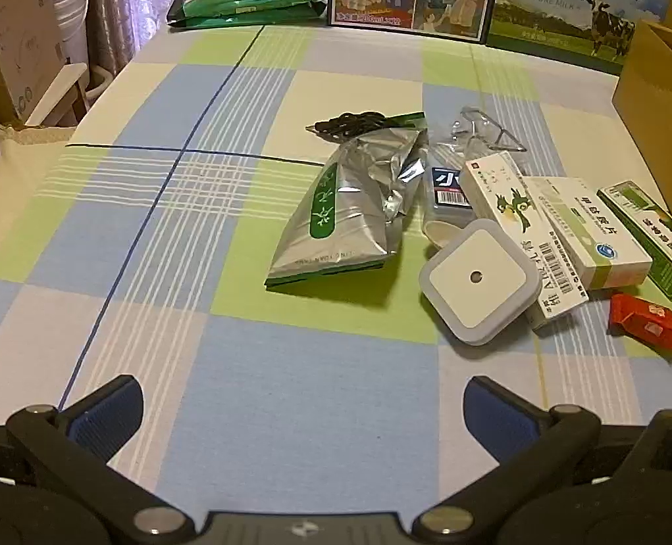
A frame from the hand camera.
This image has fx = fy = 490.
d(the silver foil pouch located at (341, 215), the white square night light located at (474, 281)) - 0.095 m
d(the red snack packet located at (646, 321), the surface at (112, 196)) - 0.420 m
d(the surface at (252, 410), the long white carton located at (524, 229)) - 0.209 m
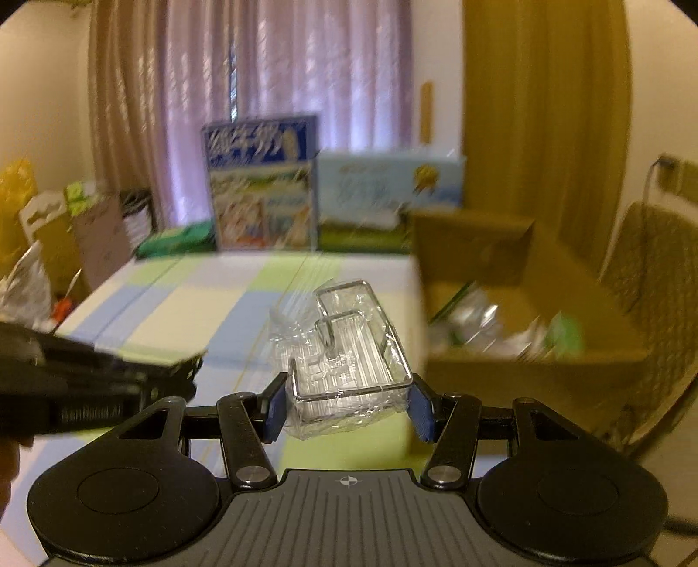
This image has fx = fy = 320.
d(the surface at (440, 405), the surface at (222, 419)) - 0.066 m
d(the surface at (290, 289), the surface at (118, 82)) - 1.779 m
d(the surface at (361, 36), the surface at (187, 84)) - 0.854 m
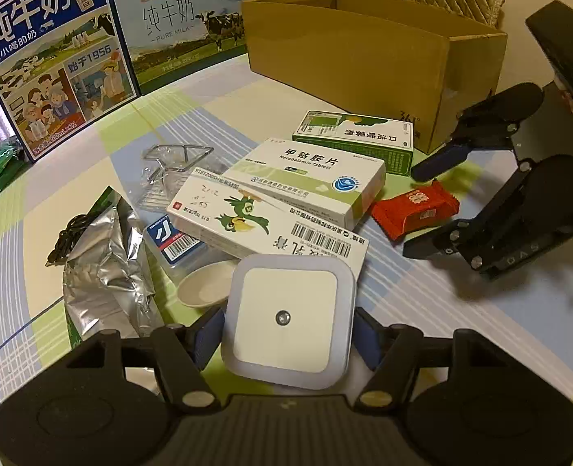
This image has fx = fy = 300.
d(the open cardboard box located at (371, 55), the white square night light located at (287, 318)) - 0.267 m
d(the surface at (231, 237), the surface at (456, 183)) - 0.217 m
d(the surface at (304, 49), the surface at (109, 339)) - 0.373 m
